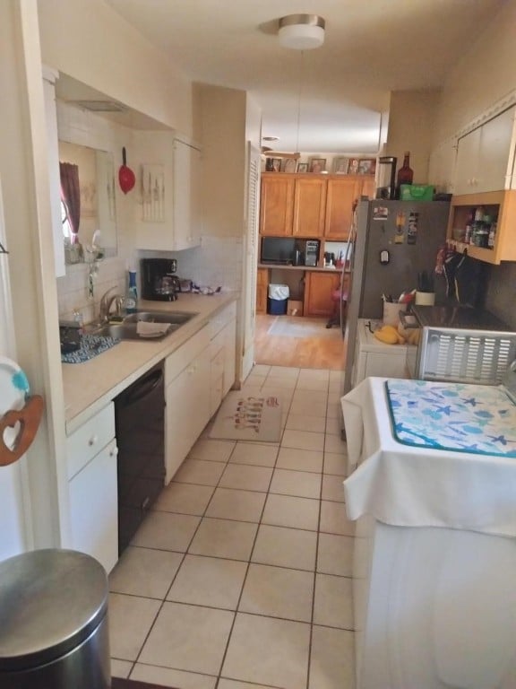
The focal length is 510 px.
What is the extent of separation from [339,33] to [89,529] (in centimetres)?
257

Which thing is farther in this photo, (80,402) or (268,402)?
(268,402)

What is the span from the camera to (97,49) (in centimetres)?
222

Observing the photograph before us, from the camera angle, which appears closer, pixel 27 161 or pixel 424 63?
pixel 27 161

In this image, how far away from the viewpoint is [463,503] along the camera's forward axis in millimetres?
1418

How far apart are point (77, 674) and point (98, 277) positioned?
2225 mm

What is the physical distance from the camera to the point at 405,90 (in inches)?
146

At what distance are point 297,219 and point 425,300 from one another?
4658mm

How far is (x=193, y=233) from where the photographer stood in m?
3.90

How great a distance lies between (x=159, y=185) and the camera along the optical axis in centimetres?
339

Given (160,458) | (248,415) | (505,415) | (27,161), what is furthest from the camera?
(248,415)

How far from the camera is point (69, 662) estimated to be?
1.17 m

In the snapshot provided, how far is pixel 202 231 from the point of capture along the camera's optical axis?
4.12 m

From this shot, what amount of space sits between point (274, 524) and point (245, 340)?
2279mm

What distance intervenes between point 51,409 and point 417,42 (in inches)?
103

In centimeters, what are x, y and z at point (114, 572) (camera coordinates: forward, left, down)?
(219, 62, 98)

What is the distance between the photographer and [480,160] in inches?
88.3

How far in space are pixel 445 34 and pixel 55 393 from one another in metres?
2.54

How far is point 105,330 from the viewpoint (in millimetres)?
2928

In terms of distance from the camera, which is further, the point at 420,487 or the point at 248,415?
the point at 248,415

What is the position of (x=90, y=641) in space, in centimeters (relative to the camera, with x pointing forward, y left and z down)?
(121, 40, 71)

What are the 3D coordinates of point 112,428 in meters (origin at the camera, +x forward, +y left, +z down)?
(1.96, 0.56, 0.32)

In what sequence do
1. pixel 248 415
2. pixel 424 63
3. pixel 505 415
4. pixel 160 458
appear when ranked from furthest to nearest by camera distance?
pixel 248 415 > pixel 424 63 > pixel 160 458 > pixel 505 415
